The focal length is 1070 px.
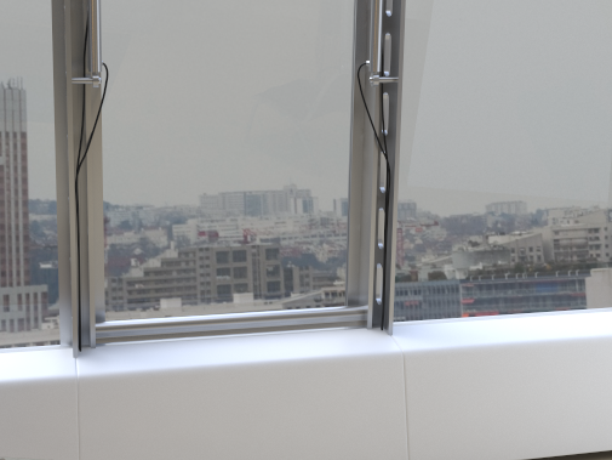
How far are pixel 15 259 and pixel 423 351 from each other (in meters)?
2.03

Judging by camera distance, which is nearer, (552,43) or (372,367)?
(372,367)

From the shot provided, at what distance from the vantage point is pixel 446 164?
564 centimetres

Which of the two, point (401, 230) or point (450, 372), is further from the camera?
point (401, 230)

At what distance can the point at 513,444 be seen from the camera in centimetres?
537

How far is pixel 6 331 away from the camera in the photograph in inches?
210

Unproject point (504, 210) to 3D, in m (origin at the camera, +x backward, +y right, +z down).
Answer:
(-5.79, 1.08, -0.11)

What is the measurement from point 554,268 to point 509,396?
91 cm

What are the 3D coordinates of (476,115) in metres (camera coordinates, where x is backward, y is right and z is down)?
(-5.61, 0.90, -0.60)

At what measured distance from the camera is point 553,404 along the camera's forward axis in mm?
5430

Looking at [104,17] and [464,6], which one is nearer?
[104,17]

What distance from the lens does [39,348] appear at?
5.29 metres

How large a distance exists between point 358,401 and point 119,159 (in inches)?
64.4

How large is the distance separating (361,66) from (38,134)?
1574mm

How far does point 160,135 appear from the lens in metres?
5.26

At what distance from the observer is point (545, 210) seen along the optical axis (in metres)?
5.84

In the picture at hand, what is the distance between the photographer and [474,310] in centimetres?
590

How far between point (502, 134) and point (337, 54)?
1012 millimetres

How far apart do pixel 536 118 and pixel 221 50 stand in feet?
5.69

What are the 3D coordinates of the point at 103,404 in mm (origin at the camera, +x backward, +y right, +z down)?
(-4939, -908, 782)

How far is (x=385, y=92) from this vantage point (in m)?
5.36
